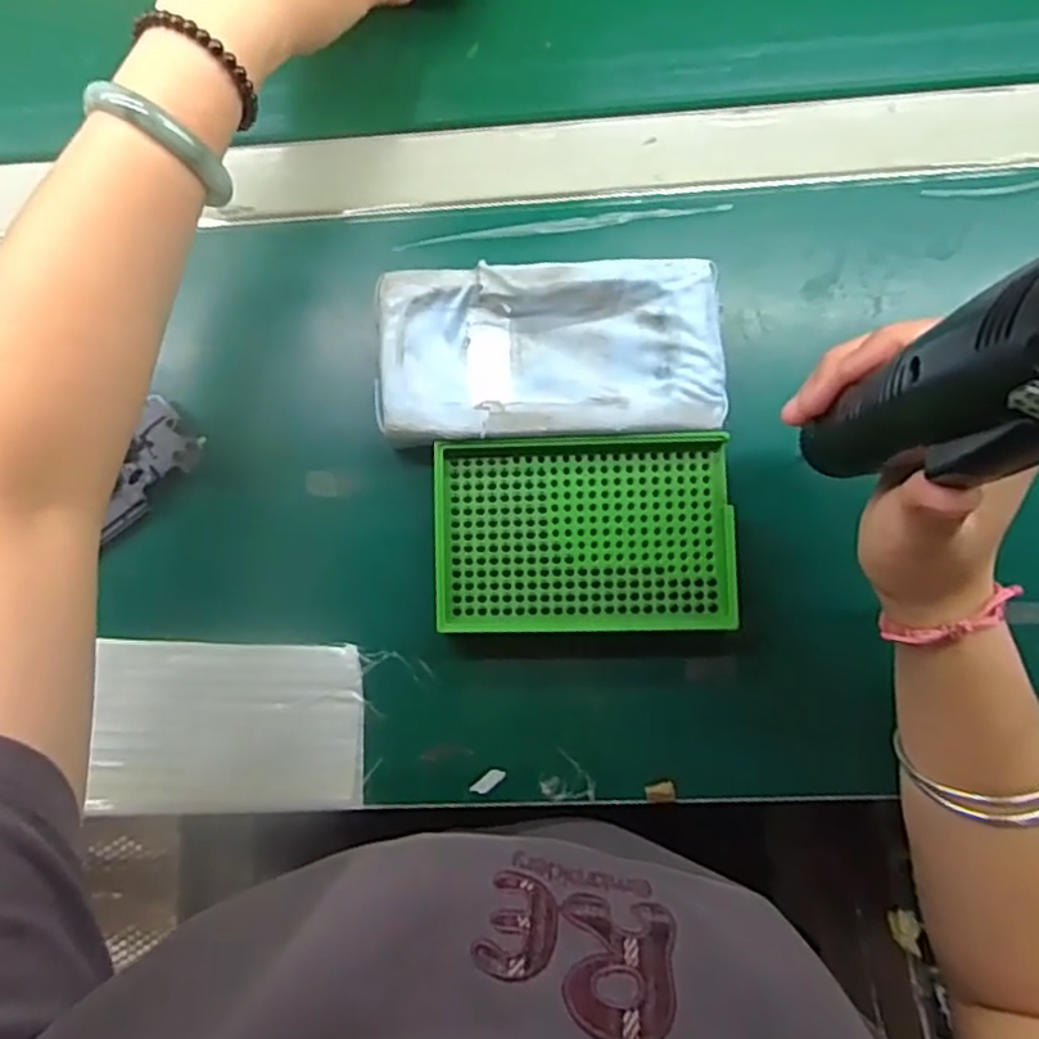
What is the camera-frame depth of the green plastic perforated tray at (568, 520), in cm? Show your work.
Edges: (435, 541), (735, 529)
True size parallel to the image plane ≈ 14.3 cm
Apparent size = √((735 - 435)² + (541 - 529)²) = 300 px
Focal length ≈ 770 px
Depth = focal length × true size / apparent size = 770 × 14.3 / 300 = 36.7 cm
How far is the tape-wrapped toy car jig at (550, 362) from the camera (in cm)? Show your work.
Edges: (378, 356), (721, 339)
True size parallel to the image plane ≈ 16.3 cm
Apparent size = √((721 - 378)² + (356 - 339)²) = 343 px
Depth = focal length × true size / apparent size = 770 × 16.3 / 343 = 36.6 cm
